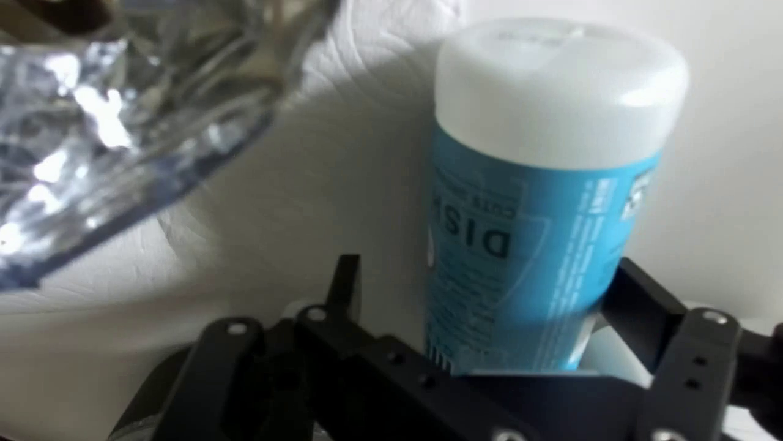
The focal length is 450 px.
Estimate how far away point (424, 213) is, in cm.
18.3
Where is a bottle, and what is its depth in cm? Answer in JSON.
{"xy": [561, 89], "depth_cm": 10.2}
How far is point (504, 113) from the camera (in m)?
0.108
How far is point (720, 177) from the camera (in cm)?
17.2
